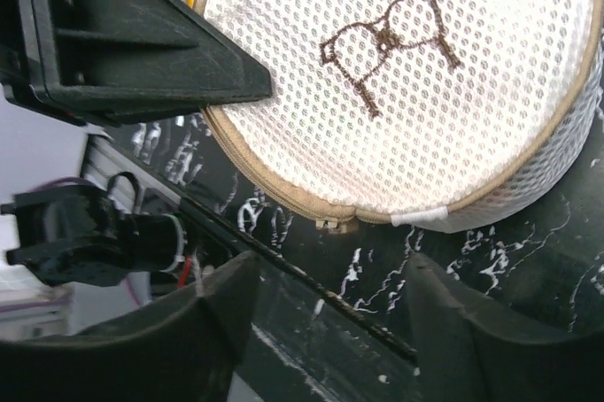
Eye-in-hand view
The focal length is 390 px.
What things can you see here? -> A round white mesh bag, a black marble-patterned surface, black gripper parts and some blurry black equipment with cables.
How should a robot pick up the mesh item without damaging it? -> Pinch it gently by its firm trimmed edge, taking care not to snag the mesh or pull at the stitching.
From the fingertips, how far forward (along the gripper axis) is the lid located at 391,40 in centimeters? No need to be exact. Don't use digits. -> eight centimetres
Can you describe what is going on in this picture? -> A black gripper is at the rim of a round white mesh bag with beige trim and brown stitching on it. The bag rests on a black surface with white marble-like veins. Blurry dark gripper fingers show at the bottom, and more black equipment is at the left.
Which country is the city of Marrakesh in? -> Morocco
